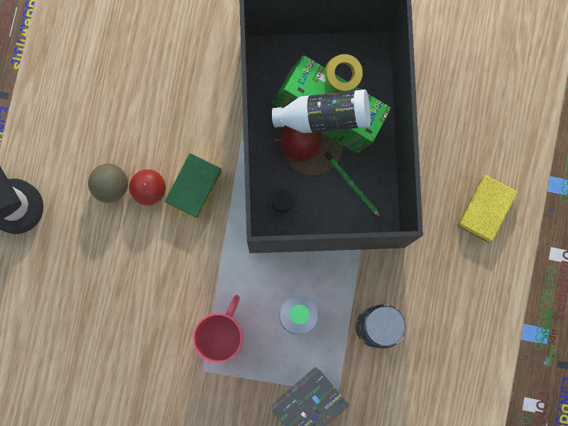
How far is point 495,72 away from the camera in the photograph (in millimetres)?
1821

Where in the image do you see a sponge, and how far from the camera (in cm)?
(193, 186), 175.6 cm

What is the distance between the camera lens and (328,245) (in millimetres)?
1676

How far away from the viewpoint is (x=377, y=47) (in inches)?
71.65

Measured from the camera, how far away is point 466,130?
180.8 centimetres

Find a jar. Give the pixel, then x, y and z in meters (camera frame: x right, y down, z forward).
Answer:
(380, 326), at (0.148, 0.173, 1.620)

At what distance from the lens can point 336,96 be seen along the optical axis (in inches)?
62.65

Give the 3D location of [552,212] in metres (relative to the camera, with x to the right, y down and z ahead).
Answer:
(0.667, -0.001, 2.641)

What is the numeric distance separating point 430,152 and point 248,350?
0.454 m

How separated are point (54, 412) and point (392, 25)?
853mm

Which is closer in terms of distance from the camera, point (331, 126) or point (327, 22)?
point (331, 126)

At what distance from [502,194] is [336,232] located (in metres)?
0.282

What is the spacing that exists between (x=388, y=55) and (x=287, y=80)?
24.0cm

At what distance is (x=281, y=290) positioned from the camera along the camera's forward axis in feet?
5.813

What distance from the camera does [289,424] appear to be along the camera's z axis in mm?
1591

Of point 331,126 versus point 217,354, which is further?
point 217,354

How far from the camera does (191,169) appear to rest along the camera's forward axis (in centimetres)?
175.9

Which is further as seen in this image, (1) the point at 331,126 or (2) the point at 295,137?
(2) the point at 295,137

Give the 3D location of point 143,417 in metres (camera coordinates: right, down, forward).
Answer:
(-0.232, 0.335, 1.744)
